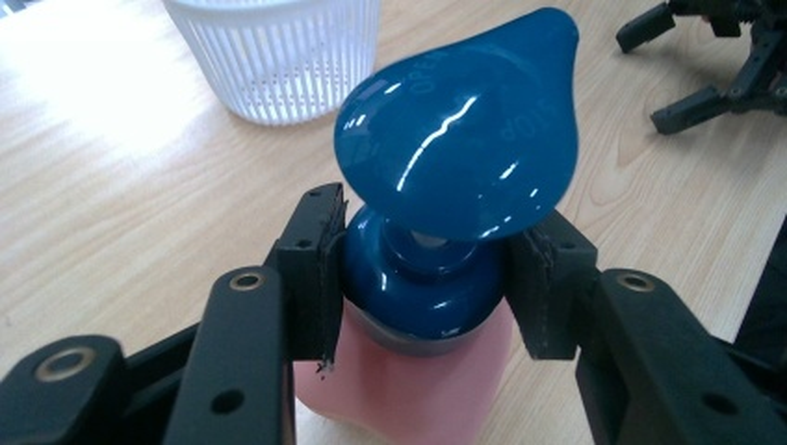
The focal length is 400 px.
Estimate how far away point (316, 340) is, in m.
0.08
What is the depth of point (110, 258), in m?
0.24
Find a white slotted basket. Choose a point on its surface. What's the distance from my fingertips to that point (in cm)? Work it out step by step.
Where the fingertips would meet: at (430, 245), depth ≈ 11.2 cm
White slotted basket: at (283, 50), depth ≈ 23.9 cm
Ahead = object depth - fingertip depth = 23.9 - 11.2 = 12.7 cm
Right of the fingertips ≈ -7.6 cm
Down from the fingertips ≈ -10.9 cm
Distance = √(ahead² + right² + down²) = √(12.7² + (-7.6)² + (-10.9)²) = 18.4 cm
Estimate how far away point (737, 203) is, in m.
0.27
